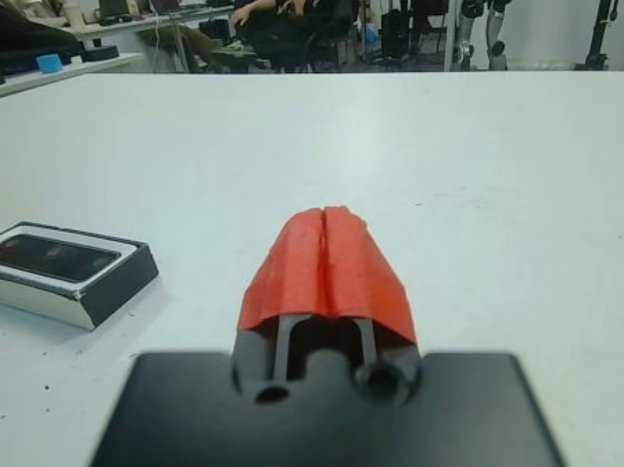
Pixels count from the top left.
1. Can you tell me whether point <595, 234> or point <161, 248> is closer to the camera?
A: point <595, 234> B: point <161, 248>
A
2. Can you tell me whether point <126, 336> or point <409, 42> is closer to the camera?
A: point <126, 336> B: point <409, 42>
A
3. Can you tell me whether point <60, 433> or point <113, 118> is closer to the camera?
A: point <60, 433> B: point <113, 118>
A
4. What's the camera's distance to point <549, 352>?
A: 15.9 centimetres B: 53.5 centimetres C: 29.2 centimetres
A
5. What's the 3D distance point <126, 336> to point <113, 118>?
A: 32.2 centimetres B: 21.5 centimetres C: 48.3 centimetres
C
